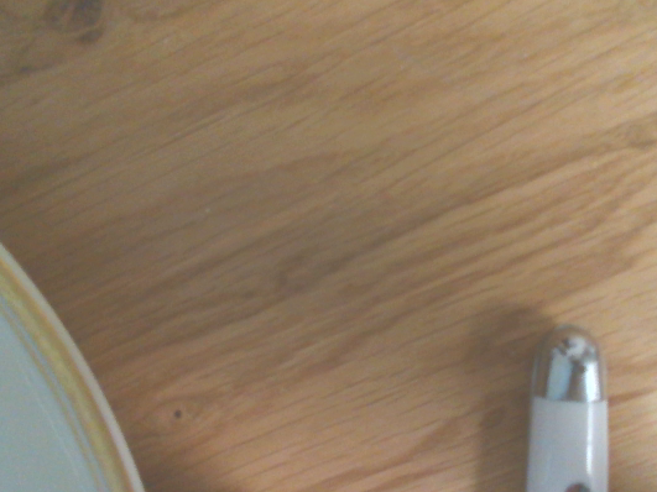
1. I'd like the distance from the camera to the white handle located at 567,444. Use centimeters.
13.3 cm
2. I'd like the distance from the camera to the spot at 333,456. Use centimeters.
14.3 cm
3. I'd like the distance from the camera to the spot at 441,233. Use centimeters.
14.2 cm
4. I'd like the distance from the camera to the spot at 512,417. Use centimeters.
14.3 cm
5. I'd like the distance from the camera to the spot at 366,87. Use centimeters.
14.2 cm
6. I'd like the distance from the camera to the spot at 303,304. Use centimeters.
14.3 cm
